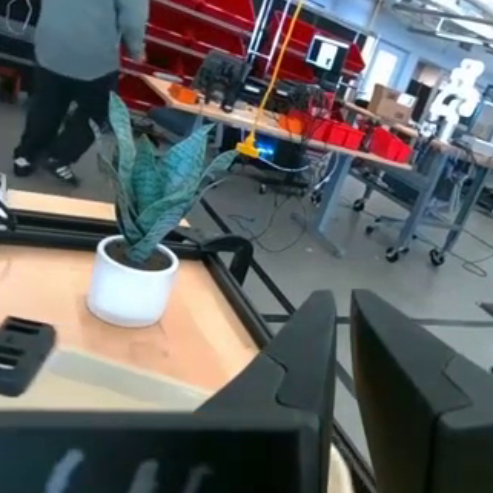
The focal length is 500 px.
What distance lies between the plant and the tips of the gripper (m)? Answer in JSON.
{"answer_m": 0.449}
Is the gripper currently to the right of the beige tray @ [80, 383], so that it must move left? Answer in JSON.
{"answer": true}
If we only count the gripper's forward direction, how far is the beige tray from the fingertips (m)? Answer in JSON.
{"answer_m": 0.277}
